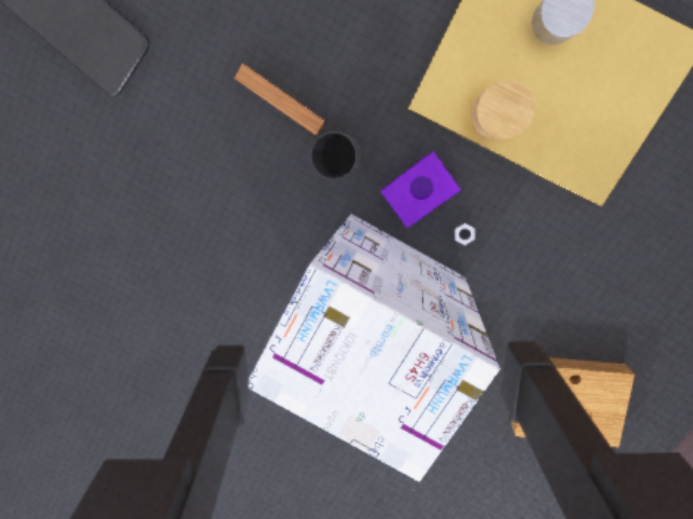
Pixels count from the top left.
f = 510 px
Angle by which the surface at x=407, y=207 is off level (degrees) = 0
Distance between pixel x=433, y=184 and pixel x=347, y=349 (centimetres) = 24
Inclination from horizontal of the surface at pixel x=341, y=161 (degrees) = 0
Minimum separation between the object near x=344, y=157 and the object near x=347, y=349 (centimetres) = 4
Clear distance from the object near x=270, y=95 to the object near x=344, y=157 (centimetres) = 1
